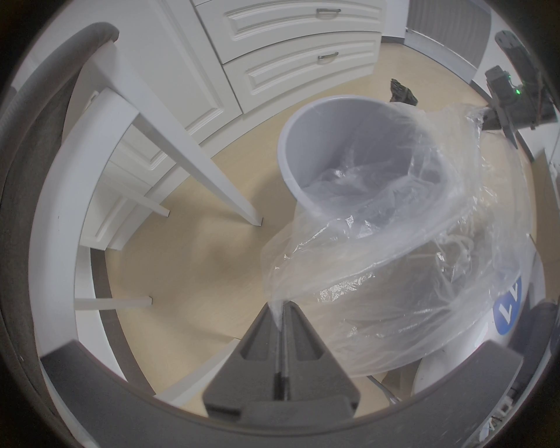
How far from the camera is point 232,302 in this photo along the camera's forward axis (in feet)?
1.181

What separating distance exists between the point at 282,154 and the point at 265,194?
26.9cm

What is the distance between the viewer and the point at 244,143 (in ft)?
1.644

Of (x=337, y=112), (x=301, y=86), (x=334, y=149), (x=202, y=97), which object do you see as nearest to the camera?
(x=337, y=112)

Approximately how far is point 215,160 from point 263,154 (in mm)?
186

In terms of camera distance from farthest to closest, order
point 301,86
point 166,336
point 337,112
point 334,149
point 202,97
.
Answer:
1. point 301,86
2. point 166,336
3. point 202,97
4. point 334,149
5. point 337,112

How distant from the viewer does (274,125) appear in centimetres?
50.2

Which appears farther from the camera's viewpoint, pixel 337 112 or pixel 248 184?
pixel 248 184

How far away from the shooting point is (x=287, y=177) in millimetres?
153

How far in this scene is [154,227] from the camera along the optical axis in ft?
1.592

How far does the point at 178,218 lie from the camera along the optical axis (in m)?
0.470

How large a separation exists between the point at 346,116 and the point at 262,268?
14.34 inches

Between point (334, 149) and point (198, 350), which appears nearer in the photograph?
point (334, 149)

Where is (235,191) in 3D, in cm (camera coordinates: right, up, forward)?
(-7.7, 5.9, 25.3)

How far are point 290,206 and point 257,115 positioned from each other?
1.216ft

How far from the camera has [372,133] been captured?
0.703 feet

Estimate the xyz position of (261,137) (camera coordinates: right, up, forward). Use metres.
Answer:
(-0.065, 0.315, 0.495)

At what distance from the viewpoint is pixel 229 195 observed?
24.0 centimetres

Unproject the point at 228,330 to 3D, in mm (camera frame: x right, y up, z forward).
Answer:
(-137, -282, 341)

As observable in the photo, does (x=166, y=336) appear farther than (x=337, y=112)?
Yes

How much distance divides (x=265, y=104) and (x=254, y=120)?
0.071m

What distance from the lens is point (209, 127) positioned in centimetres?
40.4

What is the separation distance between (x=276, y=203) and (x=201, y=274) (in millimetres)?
298
